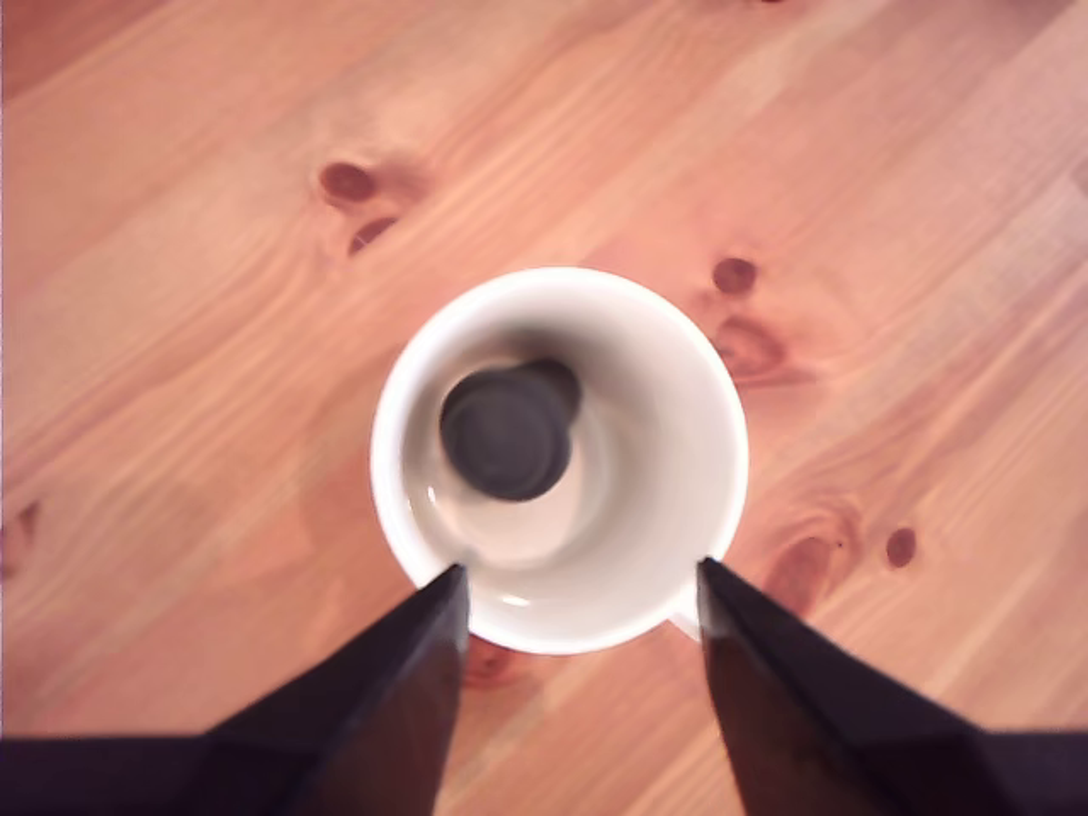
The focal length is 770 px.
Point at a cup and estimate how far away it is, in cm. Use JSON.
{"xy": [538, 560], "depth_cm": 25.3}
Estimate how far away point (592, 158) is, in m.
0.288
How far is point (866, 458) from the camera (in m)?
0.297
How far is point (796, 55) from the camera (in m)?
0.310
